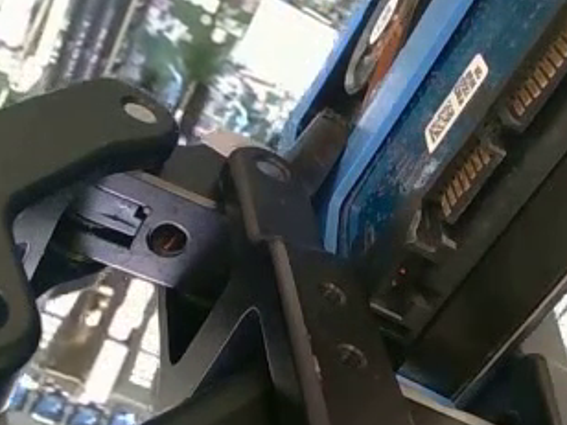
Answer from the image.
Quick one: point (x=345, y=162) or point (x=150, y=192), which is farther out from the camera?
point (x=345, y=162)

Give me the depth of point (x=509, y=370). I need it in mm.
101 millimetres

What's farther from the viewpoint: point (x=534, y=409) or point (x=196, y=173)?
point (x=196, y=173)

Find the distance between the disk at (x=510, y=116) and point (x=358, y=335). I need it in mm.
34 millimetres

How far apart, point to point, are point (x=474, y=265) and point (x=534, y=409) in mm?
20 millimetres

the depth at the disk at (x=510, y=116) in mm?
90 millimetres

